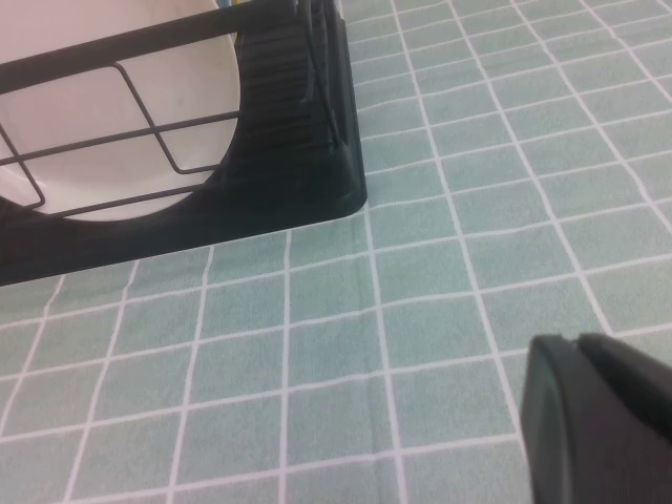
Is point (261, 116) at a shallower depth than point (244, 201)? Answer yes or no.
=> no
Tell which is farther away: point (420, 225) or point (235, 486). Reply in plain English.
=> It would be point (420, 225).
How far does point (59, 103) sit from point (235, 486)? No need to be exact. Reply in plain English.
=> Somewhere around 0.25 m.
